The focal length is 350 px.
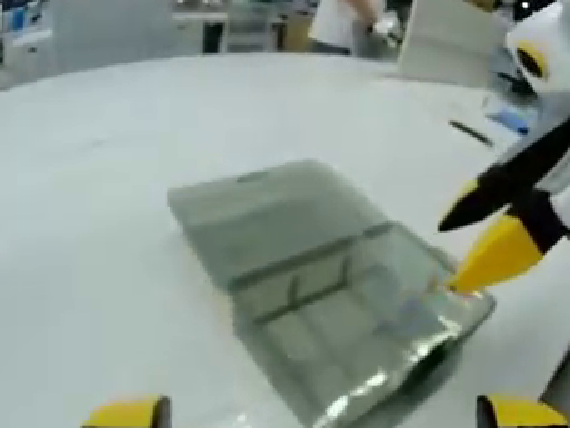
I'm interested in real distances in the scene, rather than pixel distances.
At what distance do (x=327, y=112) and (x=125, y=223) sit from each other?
46.6 centimetres

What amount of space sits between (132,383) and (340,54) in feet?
5.116

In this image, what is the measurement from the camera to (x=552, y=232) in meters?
0.139

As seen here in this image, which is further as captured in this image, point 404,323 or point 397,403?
point 404,323

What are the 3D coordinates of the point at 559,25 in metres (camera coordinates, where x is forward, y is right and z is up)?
(0.125, 0.139, 0.105)

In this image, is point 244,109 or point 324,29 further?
point 324,29

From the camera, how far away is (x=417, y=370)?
18.6 centimetres

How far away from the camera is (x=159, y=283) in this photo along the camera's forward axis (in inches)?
10.79

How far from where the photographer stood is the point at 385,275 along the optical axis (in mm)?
308

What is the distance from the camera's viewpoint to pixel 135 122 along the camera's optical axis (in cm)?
54.5

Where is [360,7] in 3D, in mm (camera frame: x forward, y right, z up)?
(1250, 284, 851)

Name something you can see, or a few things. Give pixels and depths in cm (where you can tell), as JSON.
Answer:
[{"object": "white table", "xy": [20, 260], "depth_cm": 27.0}, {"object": "clear grey plastic box", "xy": [345, 318]}]

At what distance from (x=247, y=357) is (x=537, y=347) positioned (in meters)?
0.259

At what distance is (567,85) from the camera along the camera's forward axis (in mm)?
139

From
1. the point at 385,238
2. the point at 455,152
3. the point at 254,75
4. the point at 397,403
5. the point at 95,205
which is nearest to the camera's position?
the point at 397,403

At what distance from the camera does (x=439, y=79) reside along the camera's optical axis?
1.229 metres

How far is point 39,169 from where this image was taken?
0.405 metres

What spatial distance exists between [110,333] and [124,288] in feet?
0.148
